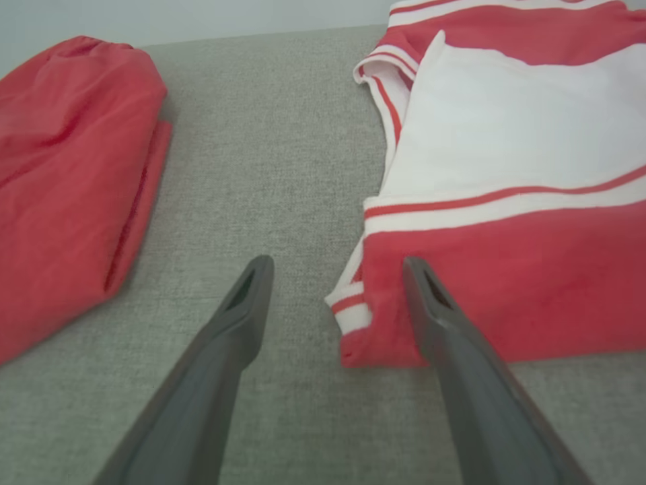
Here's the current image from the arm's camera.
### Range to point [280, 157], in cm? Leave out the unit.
16.0

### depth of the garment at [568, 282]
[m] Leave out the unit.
0.105

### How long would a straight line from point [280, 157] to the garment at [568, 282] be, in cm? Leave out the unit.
12.8

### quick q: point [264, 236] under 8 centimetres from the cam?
Nope.

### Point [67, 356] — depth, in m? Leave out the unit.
0.114

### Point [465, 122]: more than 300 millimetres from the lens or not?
Nope.

